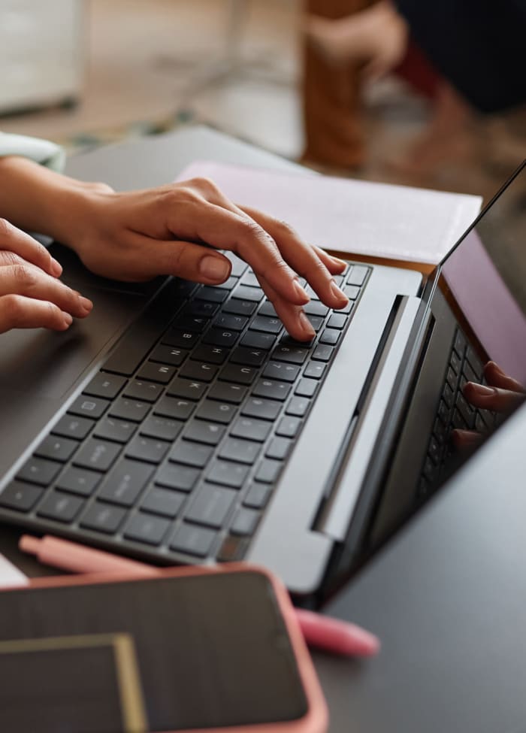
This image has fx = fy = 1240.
> Find the distance between the pink pen at (109, 561) and the camera. In cm, please. No need to be exact.
48
> Find the distance between the pink notebook at (351, 210) and the camera. In cm, please. No need to be exact.
77
> Find the distance between the black keyboard key at (125, 483) and the camera. In cm, please. No need to be exact.
52
> Find the distance between the laptop hinge at (364, 425) and the camera. In cm, please. No need to be exact.
56
> Find the distance between the surface at (472, 374) and the camera. In cm, please. No need to be exact.
56
> Find the distance between the surface at (54, 558) and the camera. In cm, please. No need to be exact.
49
> Guess how far the surface at (15, 168) is from the lens. In cm, please. No need to be exact.
74
